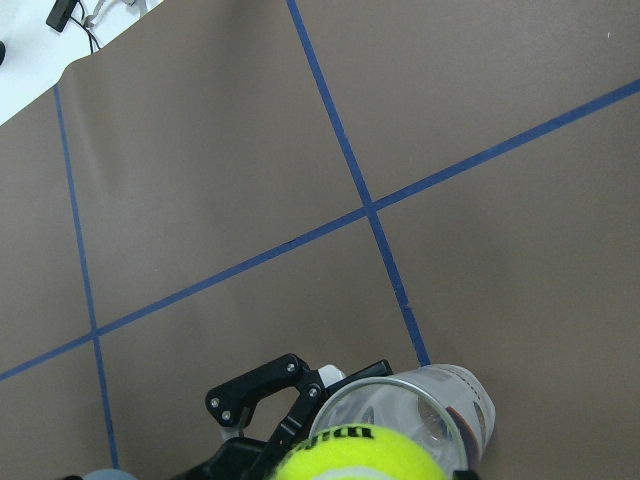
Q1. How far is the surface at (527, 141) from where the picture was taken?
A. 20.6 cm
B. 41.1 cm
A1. B.

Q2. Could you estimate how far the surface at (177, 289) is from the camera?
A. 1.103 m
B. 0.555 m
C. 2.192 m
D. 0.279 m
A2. B.

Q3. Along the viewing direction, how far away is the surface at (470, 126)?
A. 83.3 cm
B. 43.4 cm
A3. B.

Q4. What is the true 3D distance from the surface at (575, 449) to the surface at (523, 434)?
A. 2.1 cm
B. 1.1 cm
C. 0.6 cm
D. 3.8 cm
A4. D.

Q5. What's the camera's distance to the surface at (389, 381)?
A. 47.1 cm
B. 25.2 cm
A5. B.

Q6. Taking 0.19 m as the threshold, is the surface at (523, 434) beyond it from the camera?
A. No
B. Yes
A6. B.

